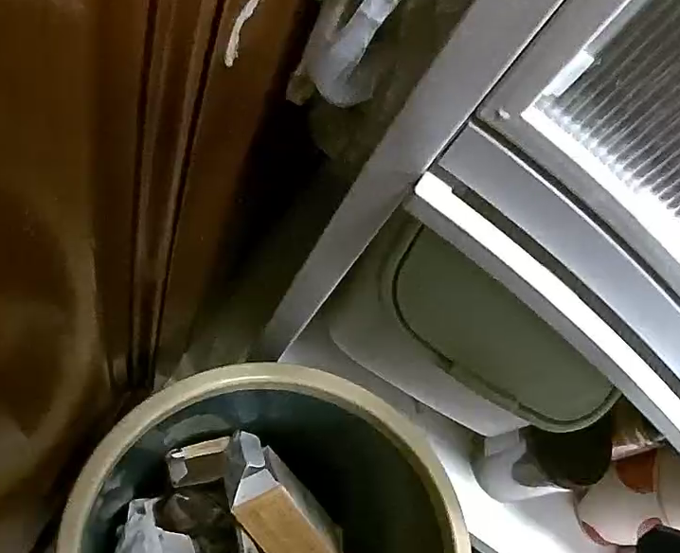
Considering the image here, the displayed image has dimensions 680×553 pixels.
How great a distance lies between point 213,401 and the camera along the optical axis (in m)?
0.337

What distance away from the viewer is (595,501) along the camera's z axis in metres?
0.466

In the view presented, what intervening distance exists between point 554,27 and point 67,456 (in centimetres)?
30.2

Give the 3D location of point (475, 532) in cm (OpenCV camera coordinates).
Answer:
(12.3, 21.3, 45.9)

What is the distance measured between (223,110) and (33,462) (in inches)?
6.90

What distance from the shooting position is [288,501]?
0.371m

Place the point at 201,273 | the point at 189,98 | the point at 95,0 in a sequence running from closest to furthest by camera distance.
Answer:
the point at 95,0 < the point at 189,98 < the point at 201,273

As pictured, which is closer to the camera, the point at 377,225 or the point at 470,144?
the point at 470,144

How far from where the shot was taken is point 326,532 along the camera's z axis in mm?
410

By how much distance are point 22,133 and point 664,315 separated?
8.39 inches

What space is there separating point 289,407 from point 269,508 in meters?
0.073

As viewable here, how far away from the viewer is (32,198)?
0.117 m

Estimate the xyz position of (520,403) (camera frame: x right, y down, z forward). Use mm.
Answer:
(114, 74, 348)

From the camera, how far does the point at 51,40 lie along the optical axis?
0.294 ft

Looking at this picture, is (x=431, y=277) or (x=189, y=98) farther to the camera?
(x=431, y=277)

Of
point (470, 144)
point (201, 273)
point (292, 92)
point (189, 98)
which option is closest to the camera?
point (189, 98)

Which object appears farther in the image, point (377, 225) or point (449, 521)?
point (449, 521)

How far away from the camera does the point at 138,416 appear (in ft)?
0.952

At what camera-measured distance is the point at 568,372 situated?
1.074ft

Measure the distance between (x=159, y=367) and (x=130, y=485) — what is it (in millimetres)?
86

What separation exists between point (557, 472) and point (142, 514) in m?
0.322

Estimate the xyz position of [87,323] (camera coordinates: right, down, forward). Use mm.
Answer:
(-93, 14, 203)

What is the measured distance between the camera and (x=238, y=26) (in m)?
0.155
